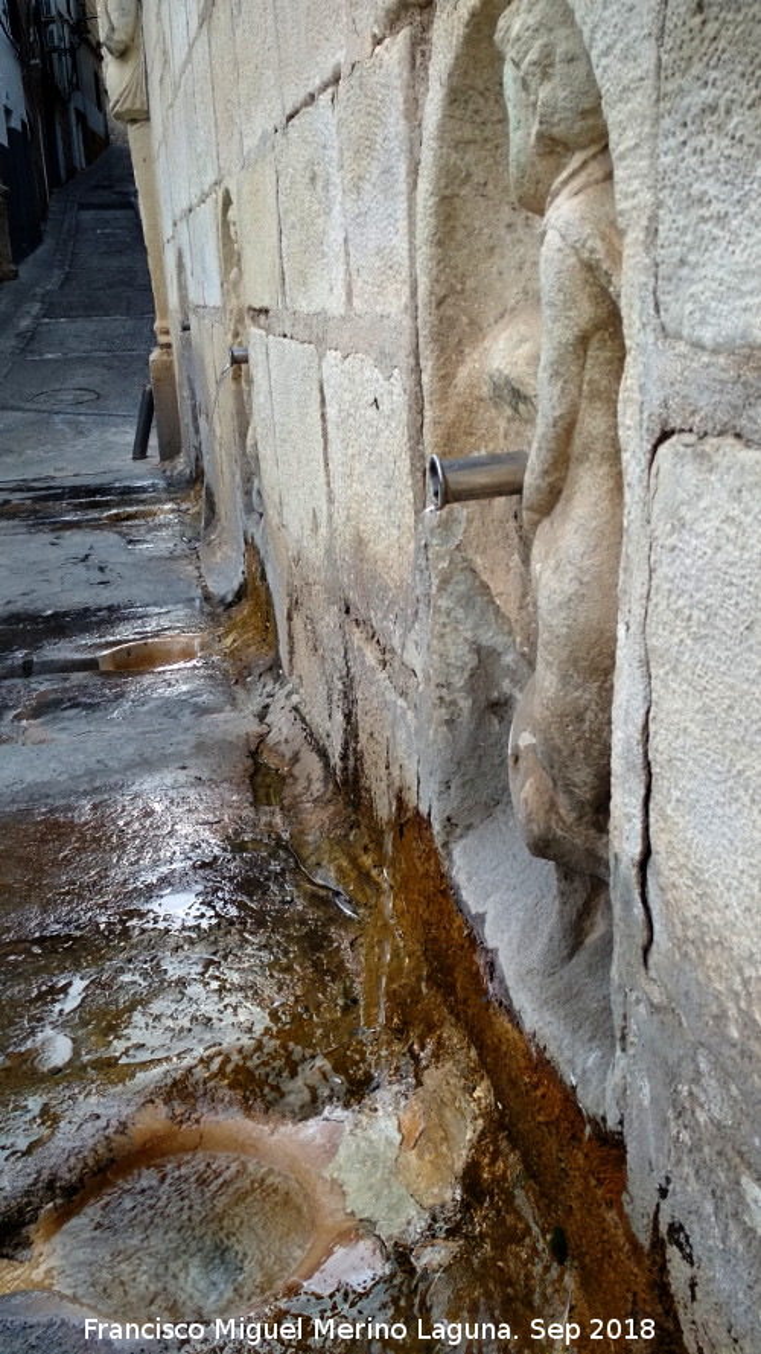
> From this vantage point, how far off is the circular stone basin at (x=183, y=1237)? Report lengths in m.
1.828 m.
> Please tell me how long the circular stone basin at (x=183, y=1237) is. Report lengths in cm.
27.2 cm.
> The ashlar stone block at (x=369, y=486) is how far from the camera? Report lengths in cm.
231.5 cm.
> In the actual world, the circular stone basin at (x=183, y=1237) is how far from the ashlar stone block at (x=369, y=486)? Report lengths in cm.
96.1 cm.
